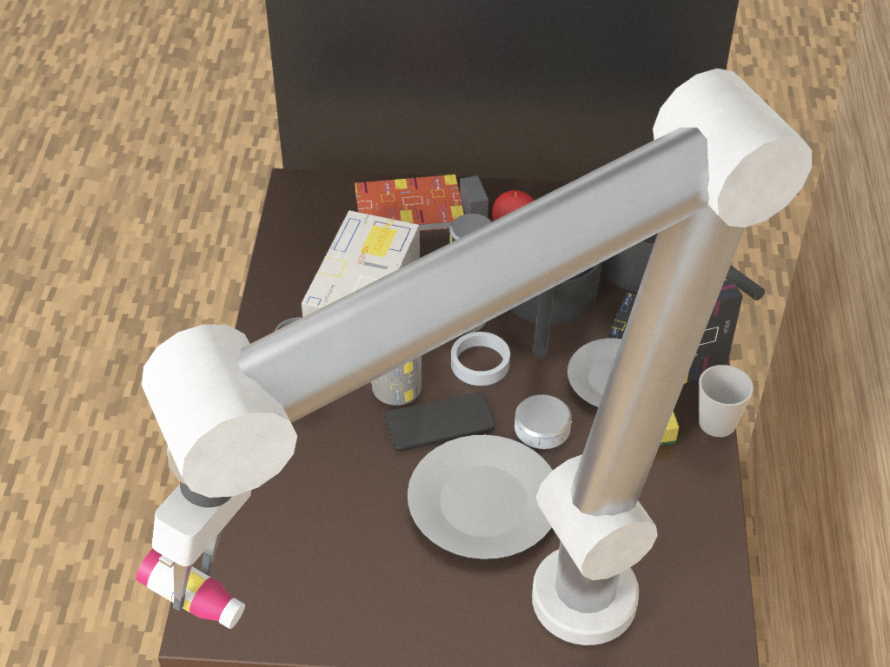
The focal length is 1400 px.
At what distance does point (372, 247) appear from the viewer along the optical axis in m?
2.29

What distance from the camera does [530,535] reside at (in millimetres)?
1986

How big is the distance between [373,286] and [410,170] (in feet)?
4.71

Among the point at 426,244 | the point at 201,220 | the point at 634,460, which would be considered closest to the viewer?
the point at 634,460

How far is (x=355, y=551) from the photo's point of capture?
1.98 meters

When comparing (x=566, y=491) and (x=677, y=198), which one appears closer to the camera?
(x=677, y=198)

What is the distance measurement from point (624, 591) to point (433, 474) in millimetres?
338

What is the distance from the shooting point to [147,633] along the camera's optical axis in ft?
9.05

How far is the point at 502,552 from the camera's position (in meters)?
1.96

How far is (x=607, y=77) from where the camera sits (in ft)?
8.30

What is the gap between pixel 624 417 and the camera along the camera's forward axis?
1.61 m

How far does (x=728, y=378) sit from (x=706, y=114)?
82.3cm

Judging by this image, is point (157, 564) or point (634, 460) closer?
point (157, 564)

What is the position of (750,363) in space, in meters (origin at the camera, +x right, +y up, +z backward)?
(0.709, -0.070, -3.253)

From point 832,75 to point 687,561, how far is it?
2422 mm

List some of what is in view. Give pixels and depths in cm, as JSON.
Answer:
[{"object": "book", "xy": [413, 201], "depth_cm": 246.8}, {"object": "box", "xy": [474, 196], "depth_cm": 241.8}]

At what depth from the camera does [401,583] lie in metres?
1.95

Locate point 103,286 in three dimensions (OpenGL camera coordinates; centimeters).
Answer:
(-83.2, 11.6, -341.9)
